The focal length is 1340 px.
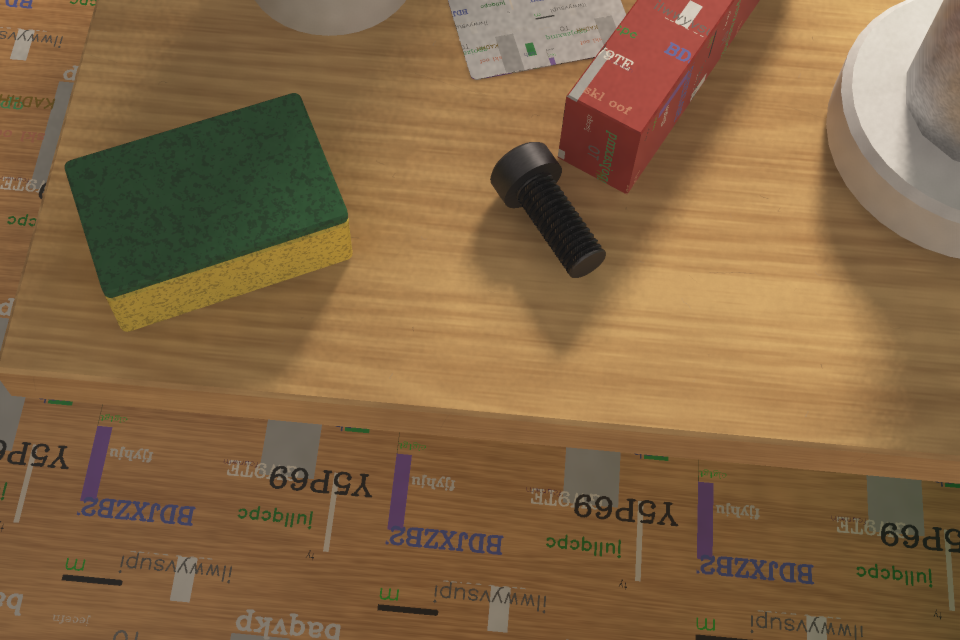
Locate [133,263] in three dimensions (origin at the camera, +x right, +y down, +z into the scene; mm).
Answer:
(-146, -24, 567)

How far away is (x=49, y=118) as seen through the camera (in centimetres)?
149.0

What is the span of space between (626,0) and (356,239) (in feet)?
0.637

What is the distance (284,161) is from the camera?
0.591 metres

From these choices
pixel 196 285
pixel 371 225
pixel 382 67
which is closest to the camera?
pixel 196 285

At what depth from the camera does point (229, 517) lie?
129.2cm

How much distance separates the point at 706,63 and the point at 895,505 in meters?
0.796

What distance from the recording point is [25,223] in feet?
4.692

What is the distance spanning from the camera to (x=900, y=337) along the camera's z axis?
60.5 centimetres

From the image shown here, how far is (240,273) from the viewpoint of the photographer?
1.927 feet

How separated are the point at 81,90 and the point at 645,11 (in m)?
0.274

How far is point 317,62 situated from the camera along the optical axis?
0.664 m

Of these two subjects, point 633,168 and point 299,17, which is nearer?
point 633,168

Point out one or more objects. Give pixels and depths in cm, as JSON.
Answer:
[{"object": "sponge", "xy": [209, 211], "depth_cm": 57.9}]

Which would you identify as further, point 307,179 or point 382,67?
point 382,67

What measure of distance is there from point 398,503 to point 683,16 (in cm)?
77.4

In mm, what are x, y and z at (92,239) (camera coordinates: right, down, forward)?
(-165, -34, 571)

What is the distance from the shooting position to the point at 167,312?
592 millimetres
